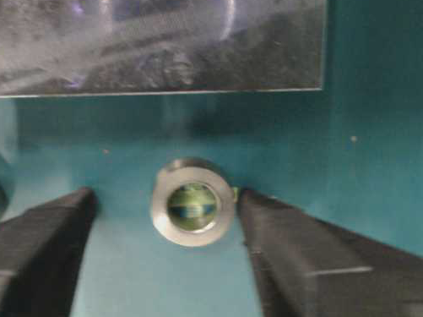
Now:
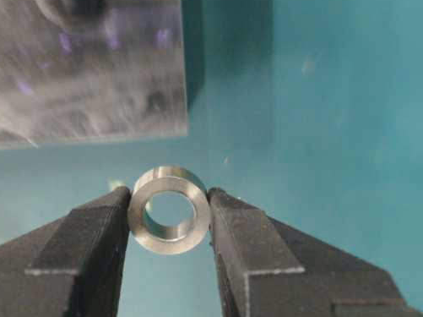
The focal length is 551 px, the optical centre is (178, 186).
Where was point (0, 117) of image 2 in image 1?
[41, 51]
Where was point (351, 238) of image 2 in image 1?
out of view
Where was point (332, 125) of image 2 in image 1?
out of view
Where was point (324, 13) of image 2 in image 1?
out of view
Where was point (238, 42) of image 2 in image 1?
out of view
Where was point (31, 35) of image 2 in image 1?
out of view
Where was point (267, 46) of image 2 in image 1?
out of view
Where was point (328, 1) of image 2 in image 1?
out of view
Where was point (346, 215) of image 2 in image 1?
out of view
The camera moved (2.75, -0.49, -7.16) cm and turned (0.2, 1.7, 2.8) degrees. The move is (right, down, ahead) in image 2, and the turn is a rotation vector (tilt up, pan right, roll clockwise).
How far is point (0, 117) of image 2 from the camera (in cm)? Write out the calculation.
In image 1: (41, 51)
Lens distortion: small
With the camera's turn undone = (41, 51) rotated by (-0.2, -1.7, -2.8) degrees = (17, 59)
Disparity in y = 59 - 117 = -58 px
Pixels from centre = 59 - 186 = -127 px
Depth = (focal length * move down - pixels from centre * move ahead) / disparity = (551 * (-0.49) - (-127) * (-7.16)) / (-58) = (-269.99 - 909.32) / (-58) = -1179.31 / (-58) = 20.3 cm
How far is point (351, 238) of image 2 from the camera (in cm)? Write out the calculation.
In image 1: out of view, so can't triangulate
Depth by eye: about 25.8 cm
